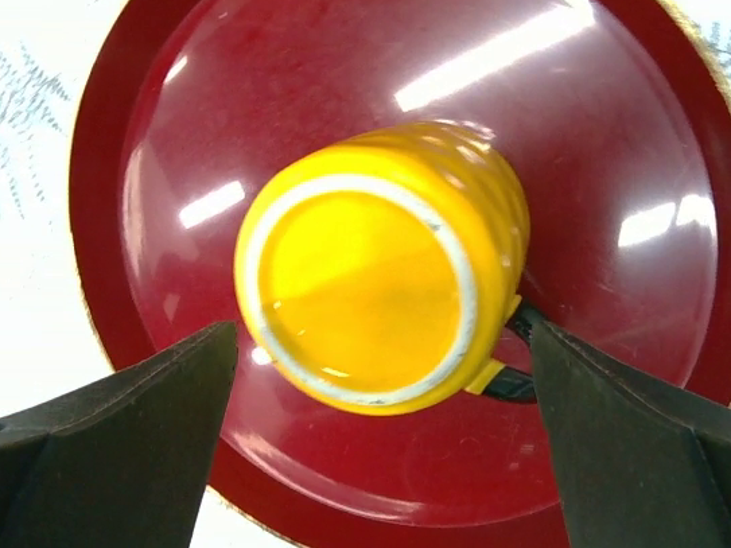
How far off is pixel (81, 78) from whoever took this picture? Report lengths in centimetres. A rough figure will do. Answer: Looks like 27 cm.
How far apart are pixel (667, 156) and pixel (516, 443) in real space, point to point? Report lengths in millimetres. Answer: Just about 140 mm.
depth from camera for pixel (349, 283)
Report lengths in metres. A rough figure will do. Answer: Close to 0.15 m.
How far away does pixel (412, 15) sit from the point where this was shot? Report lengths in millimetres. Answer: I'd estimate 202 mm.
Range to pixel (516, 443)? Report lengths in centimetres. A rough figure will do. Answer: Roughly 24 cm from the viewpoint.
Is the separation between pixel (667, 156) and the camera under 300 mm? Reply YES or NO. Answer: YES
